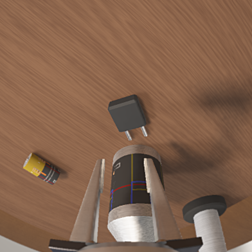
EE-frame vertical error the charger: Up by 1.2 cm
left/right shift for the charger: Right by 0.4 cm
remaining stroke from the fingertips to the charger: 5.4 cm
